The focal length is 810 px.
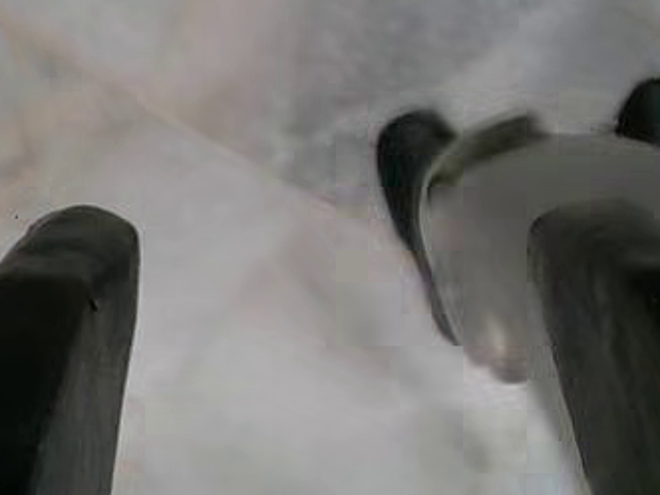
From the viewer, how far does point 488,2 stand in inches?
24.13

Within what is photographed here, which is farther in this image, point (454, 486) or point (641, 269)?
point (454, 486)

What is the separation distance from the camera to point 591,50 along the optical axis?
62.4cm

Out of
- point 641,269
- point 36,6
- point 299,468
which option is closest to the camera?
point 641,269

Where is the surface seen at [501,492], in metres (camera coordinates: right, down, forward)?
(0.142, 0.203, 0.701)

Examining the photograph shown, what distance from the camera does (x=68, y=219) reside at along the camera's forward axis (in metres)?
0.092

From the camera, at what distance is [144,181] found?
2.094 feet

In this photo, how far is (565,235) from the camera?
0.097 m

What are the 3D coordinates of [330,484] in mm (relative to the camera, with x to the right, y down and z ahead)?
(0, 198, 697)

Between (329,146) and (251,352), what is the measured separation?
7.13 inches

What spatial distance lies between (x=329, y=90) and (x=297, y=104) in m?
0.027

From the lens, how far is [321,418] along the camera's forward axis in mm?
684

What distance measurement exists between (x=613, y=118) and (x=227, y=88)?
11.78 inches

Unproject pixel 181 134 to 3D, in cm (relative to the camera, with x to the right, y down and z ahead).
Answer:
(-11.6, -8.9, 63.0)

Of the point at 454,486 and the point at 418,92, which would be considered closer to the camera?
the point at 418,92

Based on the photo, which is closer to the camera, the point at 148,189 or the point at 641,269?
the point at 641,269

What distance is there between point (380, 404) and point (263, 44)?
306 mm

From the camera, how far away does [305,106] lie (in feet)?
2.055

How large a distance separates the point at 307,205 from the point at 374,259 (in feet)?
0.227

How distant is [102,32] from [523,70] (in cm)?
32.7

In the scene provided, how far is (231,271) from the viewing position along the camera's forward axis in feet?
2.151

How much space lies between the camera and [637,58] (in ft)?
2.056

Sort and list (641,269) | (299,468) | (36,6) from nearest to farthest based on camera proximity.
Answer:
(641,269)
(36,6)
(299,468)
